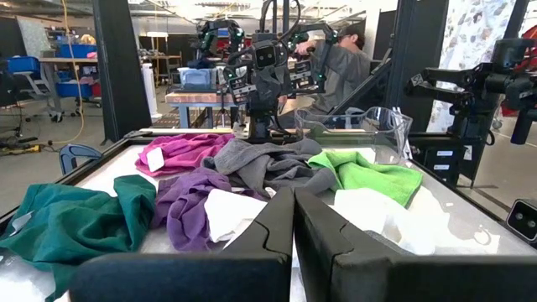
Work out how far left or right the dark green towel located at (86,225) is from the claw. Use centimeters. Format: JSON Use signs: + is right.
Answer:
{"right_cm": -23.4}
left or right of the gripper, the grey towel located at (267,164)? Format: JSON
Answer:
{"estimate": "left"}
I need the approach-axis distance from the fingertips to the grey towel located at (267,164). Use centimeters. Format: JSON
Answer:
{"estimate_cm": 37.4}
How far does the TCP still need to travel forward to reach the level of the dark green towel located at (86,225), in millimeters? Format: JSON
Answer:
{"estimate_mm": 181}
